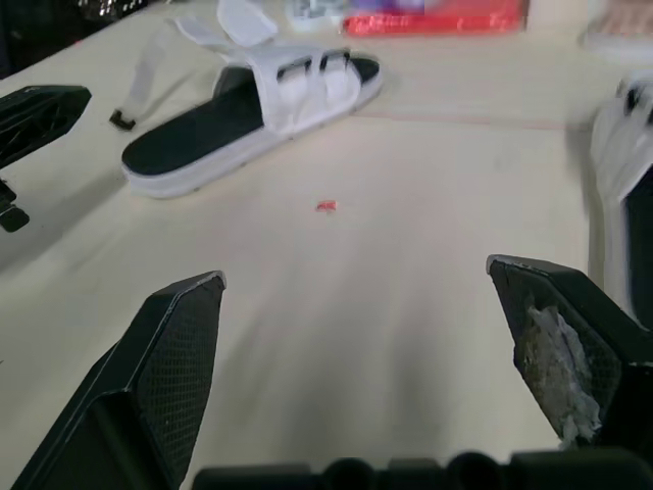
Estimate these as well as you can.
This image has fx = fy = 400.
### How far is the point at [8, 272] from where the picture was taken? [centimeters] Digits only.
27.3

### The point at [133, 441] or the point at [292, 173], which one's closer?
point at [133, 441]

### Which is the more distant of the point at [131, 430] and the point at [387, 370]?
point at [387, 370]

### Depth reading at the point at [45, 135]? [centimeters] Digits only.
24.3

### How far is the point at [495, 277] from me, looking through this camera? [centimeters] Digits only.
10.0

